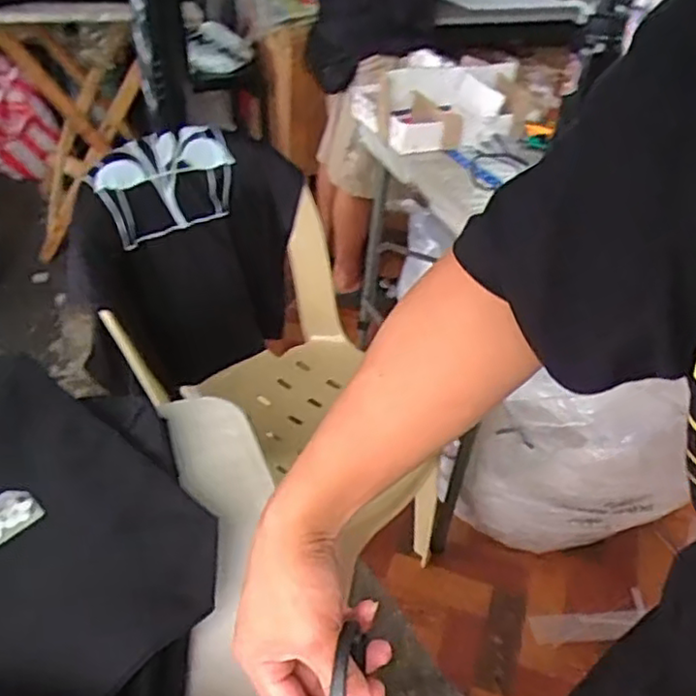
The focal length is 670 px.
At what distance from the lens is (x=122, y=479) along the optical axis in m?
0.532

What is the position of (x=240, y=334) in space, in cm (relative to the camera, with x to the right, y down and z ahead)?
(-18.9, -2.3, 118.7)

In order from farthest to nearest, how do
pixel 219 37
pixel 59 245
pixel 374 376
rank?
pixel 219 37
pixel 59 245
pixel 374 376

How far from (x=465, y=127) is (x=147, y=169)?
0.558 meters

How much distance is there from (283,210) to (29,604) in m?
0.804

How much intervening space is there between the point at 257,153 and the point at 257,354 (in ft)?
1.129

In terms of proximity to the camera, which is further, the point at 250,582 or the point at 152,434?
the point at 152,434

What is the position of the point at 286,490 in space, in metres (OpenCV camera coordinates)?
(-0.038, 0.087, 0.410)

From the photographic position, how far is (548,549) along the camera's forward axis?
4.489ft

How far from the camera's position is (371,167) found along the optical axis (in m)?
1.665

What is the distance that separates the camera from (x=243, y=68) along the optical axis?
2.424m

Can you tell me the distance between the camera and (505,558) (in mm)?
1375

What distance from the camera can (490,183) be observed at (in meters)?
1.119

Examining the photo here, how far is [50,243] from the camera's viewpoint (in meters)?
2.057

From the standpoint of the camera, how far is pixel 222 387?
111.6cm

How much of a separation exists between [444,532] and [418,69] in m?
0.889

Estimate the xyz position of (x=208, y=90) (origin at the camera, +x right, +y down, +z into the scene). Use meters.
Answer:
(-0.483, -0.894, 2.338)

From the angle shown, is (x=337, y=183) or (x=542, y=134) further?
(x=337, y=183)

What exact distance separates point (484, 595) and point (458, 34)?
127.9 cm

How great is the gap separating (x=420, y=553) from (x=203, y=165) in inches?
33.38

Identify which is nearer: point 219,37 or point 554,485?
point 554,485

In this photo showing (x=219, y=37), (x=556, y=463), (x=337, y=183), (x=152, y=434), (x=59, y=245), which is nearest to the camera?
(x=152, y=434)

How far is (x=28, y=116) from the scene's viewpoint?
2487 millimetres
